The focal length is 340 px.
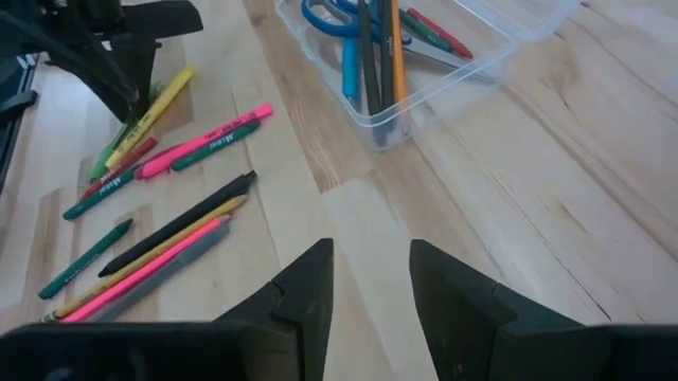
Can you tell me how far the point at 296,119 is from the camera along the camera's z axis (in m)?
0.301

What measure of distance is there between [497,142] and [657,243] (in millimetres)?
103

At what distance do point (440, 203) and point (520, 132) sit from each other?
0.251 feet

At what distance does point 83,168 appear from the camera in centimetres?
34.9

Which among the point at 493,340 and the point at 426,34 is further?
the point at 426,34

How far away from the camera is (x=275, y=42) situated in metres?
0.366

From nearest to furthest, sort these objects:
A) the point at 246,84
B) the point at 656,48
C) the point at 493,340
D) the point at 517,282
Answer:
the point at 493,340 → the point at 517,282 → the point at 656,48 → the point at 246,84

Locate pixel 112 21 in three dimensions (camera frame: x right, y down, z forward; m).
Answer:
(-0.194, -0.147, 0.291)

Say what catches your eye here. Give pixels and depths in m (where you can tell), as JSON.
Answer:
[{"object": "orange pencil", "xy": [397, 48], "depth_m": 0.279}, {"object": "clear supply box", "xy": [481, 48]}, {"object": "black pencil", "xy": [175, 224], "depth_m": 0.270}, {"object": "table", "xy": [594, 212], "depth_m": 0.197}]

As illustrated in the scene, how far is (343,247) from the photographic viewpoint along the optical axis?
0.229m

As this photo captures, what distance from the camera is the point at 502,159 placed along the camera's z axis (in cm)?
22.9

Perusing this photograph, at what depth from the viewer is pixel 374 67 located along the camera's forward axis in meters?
0.289

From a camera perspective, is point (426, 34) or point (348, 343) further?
point (426, 34)

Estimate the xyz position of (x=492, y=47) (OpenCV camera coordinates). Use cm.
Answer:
(12.4, -12.1, 28.1)

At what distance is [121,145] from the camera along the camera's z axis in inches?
13.49

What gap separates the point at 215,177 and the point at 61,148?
223 mm

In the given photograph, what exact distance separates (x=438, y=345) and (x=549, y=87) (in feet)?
0.774

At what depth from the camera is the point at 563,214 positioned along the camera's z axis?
202mm
